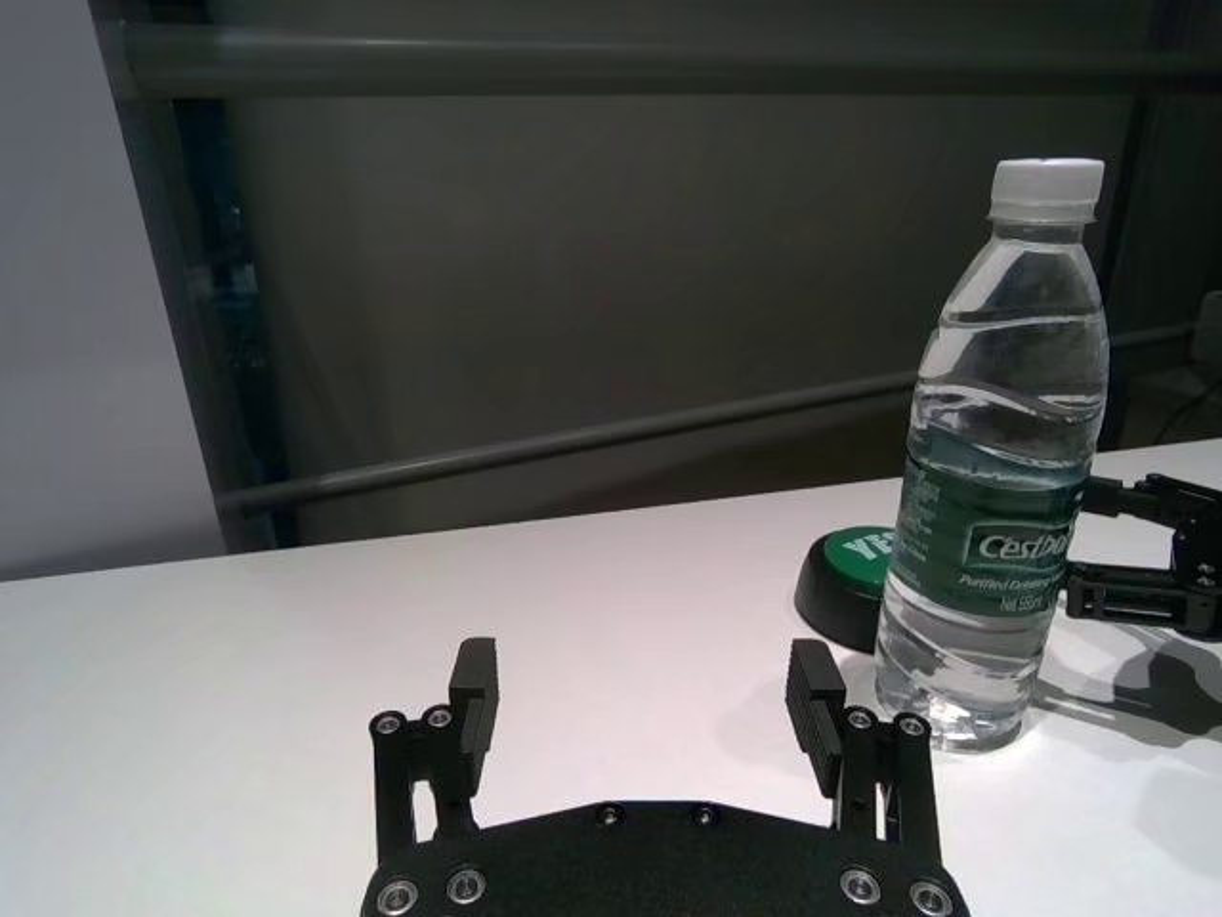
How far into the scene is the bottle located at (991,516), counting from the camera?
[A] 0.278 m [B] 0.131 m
A
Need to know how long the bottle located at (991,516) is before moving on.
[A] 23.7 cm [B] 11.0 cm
A
